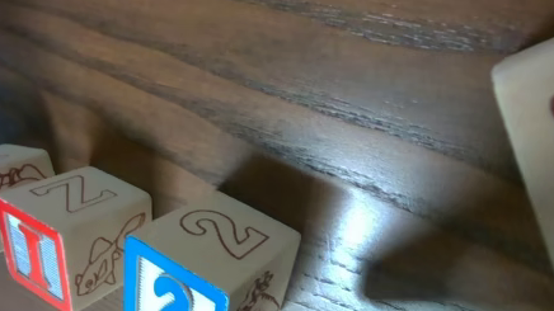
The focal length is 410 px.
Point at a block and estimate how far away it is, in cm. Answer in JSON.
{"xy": [69, 217], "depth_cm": 11.1}
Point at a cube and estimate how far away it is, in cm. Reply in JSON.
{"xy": [212, 254], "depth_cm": 9.1}
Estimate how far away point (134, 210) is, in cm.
12.4
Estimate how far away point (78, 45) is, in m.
0.121
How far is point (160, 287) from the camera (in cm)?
9.1
